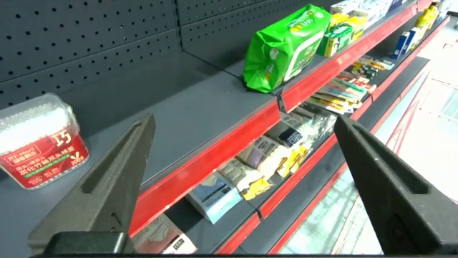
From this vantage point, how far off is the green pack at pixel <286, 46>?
Approximately 37.3 centimeters.

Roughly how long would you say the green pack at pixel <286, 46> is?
Best guess, 20.8 centimeters.

